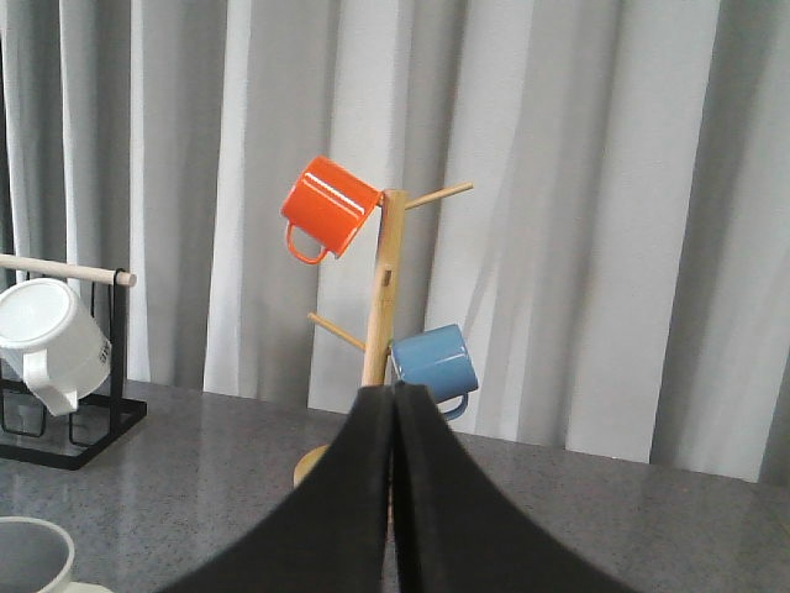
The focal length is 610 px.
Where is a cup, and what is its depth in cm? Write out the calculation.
Location: (330, 203)
Edges: (289, 193), (355, 235)
Apparent size = √((355 - 289)² + (235 - 193)²) = 78 px
Real size ≈ 6.8 cm
Distance = focal length · real size / apparent size = 610 · 6.8 / 78 = 53.2 cm
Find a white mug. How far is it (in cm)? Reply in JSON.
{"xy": [53, 342], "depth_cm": 53.2}
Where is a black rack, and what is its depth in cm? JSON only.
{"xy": [119, 413], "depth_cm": 64.8}
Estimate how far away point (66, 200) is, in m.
0.759
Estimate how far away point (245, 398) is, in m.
0.763
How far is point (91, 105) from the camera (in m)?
0.721
